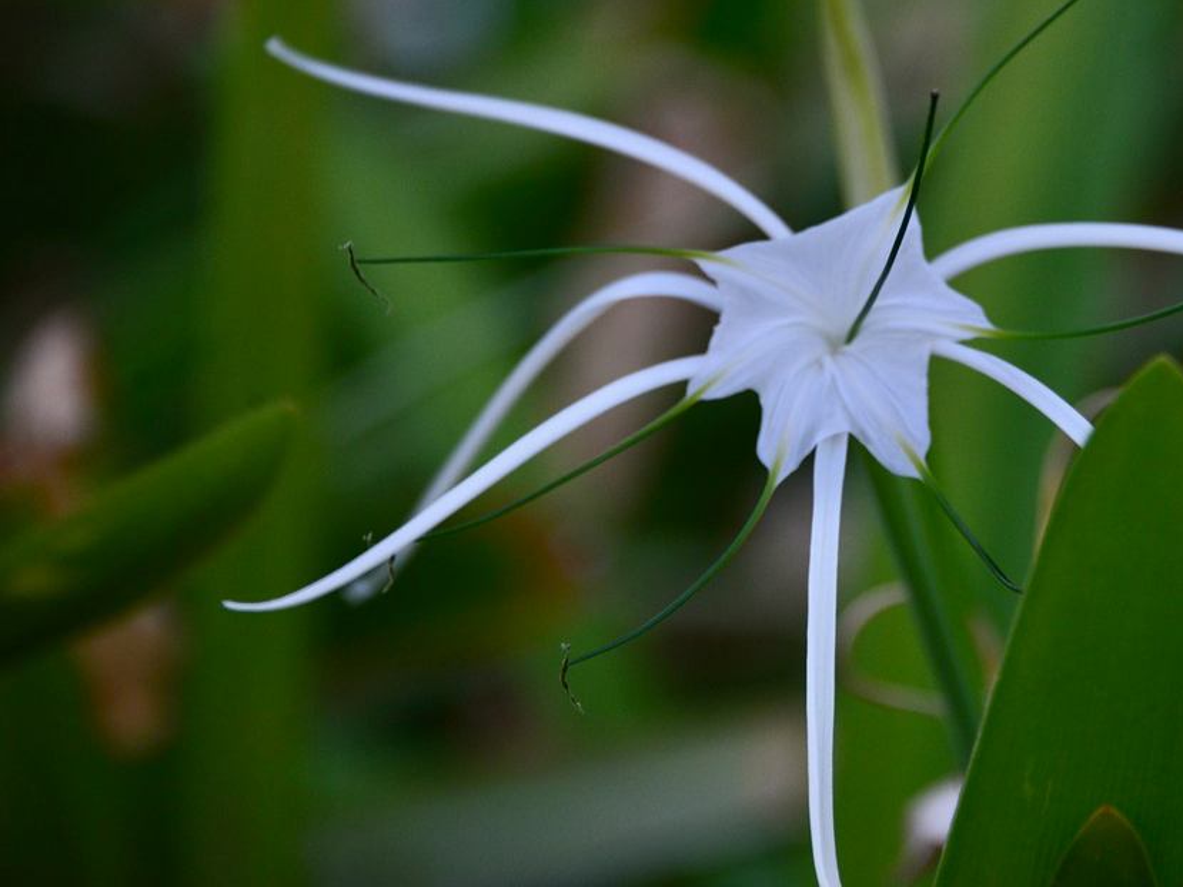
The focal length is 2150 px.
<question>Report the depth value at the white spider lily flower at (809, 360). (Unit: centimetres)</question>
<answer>about 26.4 cm</answer>
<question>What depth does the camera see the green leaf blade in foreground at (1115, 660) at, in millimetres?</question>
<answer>about 247 mm</answer>
